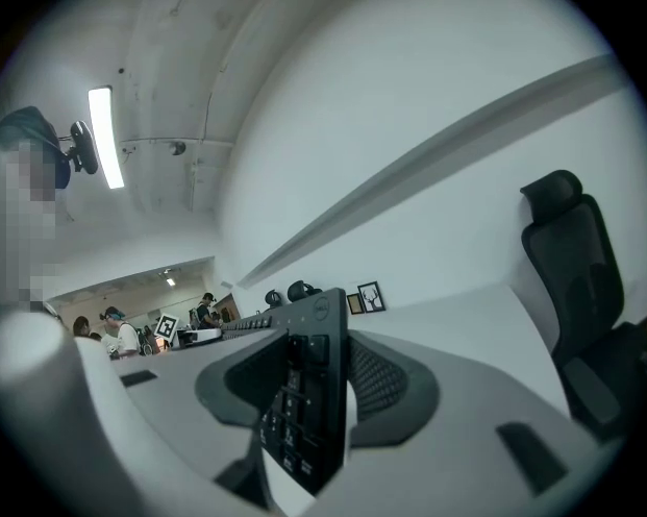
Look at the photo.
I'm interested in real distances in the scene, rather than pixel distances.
The vector from pixel 298,328 to pixel 317,334 has a length of 2cm.
Measured in 3D, the distance from pixel 378,376 to pixel 340,339 is 3cm.
From where the picture was taken, pixel 340,339 is about 9cm away.
The depth at pixel 378,376 is 6cm.
The range from the camera to pixel 297,372 is 10cm.
The extra depth of pixel 207,339 over pixel 304,308 is 20cm.
The range from the camera to pixel 317,334 is 10cm.
